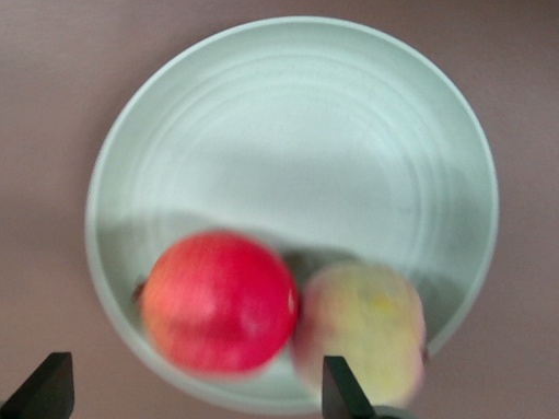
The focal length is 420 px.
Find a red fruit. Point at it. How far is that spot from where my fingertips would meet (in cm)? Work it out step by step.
Where the fingertips would meet: pixel (201, 364), depth ≈ 16.4 cm
Red fruit: pixel (218, 301), depth ≈ 19.7 cm
Ahead = object depth - fingertip depth = 19.7 - 16.4 = 3.3 cm
Right of the fingertips ≈ 0.6 cm
Down from the fingertips ≈ -1.8 cm
Straight-line distance = √(ahead² + right² + down²) = √(3.3² + 0.6² + (-1.8)²) = 3.8 cm
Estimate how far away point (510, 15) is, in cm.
23.5
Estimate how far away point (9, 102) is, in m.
0.239
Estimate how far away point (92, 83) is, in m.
0.238
